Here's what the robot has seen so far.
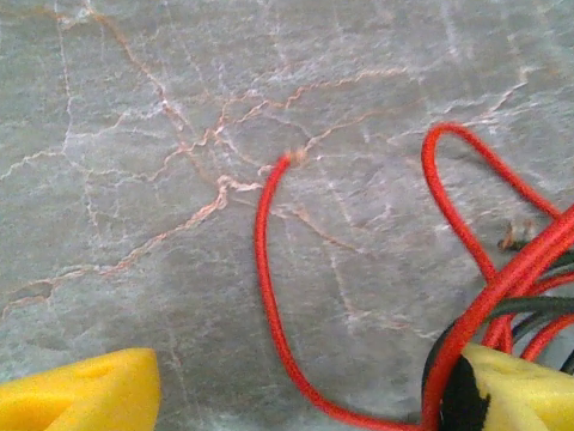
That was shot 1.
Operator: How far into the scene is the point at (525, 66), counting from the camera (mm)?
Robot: around 155 millimetres
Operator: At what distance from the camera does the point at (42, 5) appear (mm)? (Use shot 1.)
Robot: around 134 millimetres
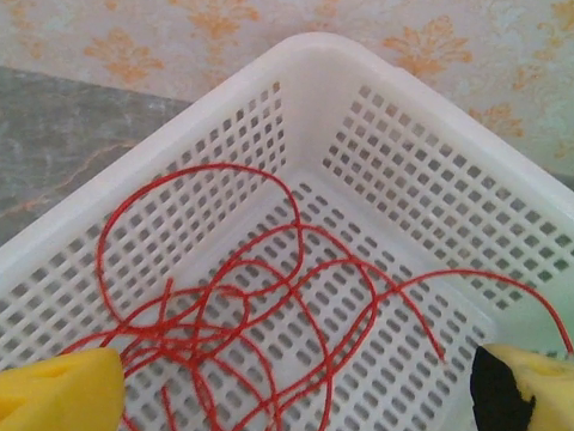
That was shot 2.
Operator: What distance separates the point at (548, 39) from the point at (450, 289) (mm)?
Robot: around 173 millimetres
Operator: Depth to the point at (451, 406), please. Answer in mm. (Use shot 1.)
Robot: around 84 millimetres
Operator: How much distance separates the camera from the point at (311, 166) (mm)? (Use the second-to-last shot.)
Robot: around 141 millimetres
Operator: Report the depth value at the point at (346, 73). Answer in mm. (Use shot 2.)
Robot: around 296 millimetres
